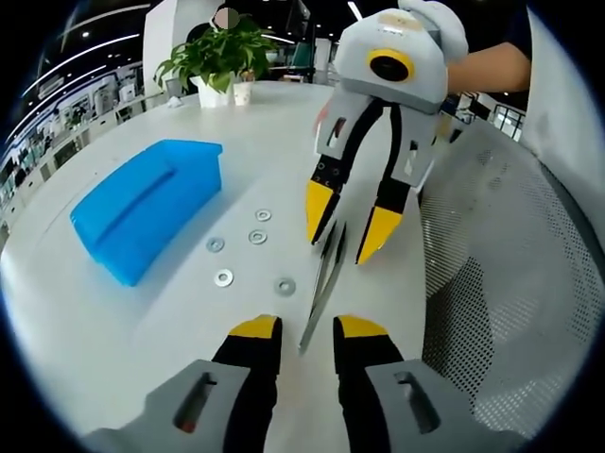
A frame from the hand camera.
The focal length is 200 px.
The extra depth of the surface at (273, 122) over the surface at (271, 261) is 26.0 cm.
The distance between the lens and the surface at (338, 148) is 13.6 cm.
How much farther the surface at (369, 173) is than the surface at (348, 63) from the camera: 19.0 cm.
The direct distance between the surface at (208, 184) and the surface at (271, 261) works out to 11.0 cm.
